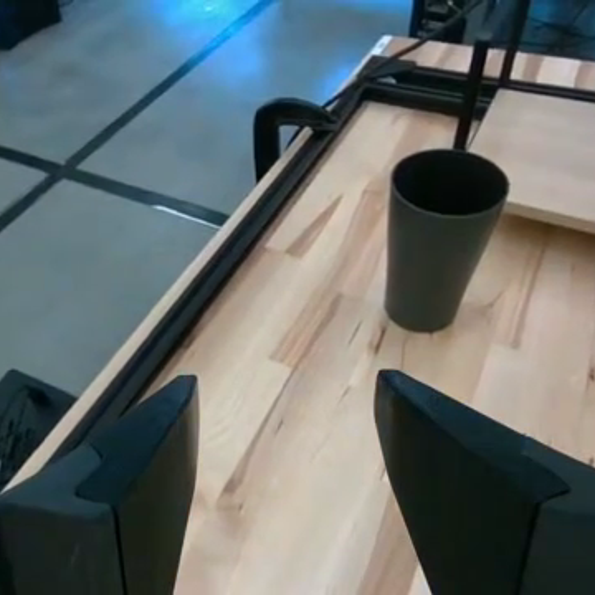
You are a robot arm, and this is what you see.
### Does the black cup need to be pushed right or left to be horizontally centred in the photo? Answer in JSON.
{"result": "left"}

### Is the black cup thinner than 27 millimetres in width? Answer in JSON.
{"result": false}

